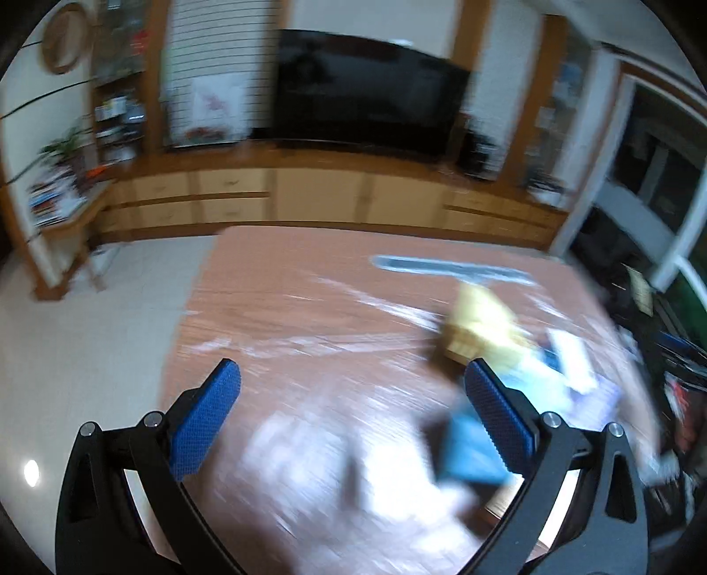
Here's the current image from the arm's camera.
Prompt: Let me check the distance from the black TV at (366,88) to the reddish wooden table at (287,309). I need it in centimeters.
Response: 157.9

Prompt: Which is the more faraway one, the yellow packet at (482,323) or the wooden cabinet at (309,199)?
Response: wooden cabinet

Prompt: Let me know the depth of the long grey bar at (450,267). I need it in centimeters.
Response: 35.2

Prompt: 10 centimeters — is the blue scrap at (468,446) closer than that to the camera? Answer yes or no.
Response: No

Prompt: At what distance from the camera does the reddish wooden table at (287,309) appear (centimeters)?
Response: 25.4

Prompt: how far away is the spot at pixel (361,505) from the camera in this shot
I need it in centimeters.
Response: 14.2

